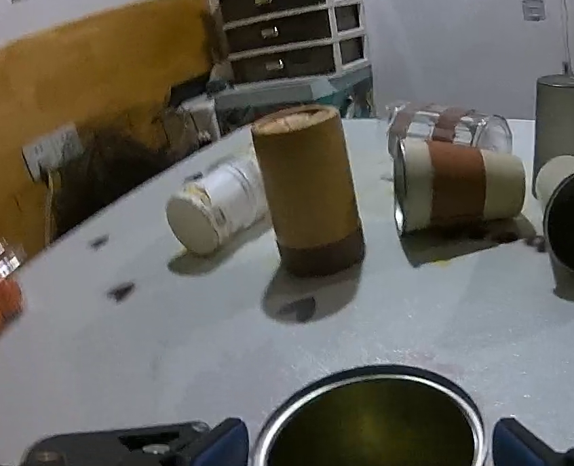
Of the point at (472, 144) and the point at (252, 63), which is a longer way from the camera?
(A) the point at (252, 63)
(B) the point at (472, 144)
(A) the point at (252, 63)
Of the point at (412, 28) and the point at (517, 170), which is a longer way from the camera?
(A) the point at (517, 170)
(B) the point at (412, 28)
(B) the point at (412, 28)
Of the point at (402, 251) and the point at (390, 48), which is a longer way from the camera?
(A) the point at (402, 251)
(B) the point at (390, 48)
(B) the point at (390, 48)
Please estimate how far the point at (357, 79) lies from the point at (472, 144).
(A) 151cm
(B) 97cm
(B) 97cm
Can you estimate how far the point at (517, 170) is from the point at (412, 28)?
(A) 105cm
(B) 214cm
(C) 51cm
(A) 105cm
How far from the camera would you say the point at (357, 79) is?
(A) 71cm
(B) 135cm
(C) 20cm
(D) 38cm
(B) 135cm
